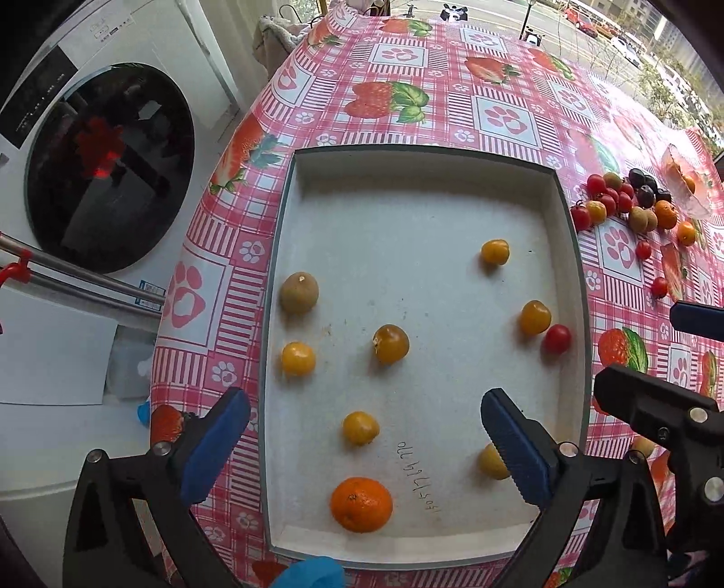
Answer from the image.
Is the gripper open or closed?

The gripper is open.

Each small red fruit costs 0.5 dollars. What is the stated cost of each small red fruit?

Each small red fruit costs 0.5 dollars.

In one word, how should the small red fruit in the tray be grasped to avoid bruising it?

Gently

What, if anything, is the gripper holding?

Nothing at all

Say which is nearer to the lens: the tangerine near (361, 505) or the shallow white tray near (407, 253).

The tangerine is closer.

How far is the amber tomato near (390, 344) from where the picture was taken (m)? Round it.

It's 0.17 m away.

